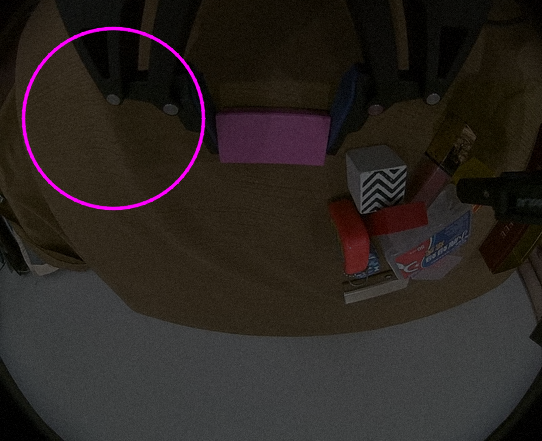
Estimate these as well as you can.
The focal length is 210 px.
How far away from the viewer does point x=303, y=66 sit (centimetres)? 9.0
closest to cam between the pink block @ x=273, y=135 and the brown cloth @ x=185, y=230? pink block
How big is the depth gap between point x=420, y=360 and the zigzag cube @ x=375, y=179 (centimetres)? 18.8
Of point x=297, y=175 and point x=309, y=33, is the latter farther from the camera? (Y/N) N
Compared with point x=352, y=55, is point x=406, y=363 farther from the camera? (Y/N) Y
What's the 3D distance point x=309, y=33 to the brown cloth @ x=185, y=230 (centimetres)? 17.0
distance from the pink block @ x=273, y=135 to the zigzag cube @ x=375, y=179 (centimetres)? 6.0
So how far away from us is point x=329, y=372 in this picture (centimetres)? 30.7
